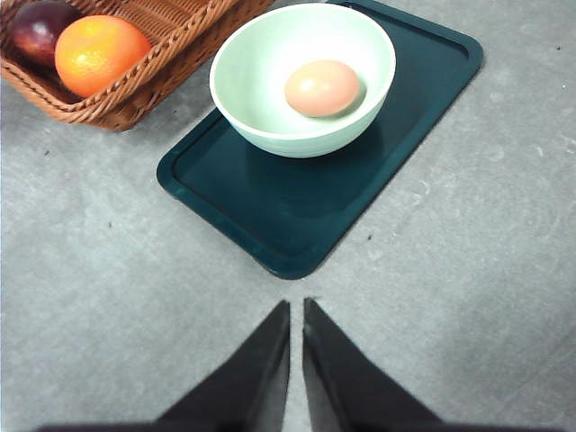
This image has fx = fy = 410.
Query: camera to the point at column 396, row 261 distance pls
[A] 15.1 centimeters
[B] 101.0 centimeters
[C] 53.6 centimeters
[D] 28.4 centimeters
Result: D
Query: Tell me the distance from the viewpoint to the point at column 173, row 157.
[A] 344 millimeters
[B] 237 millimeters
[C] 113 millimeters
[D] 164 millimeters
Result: A
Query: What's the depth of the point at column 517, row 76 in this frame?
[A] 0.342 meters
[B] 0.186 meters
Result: A
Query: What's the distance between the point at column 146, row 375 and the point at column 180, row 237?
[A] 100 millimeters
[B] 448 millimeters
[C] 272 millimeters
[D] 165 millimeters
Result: A
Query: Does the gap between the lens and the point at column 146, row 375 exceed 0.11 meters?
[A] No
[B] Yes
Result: B
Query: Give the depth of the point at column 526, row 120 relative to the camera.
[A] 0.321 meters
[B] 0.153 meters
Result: A
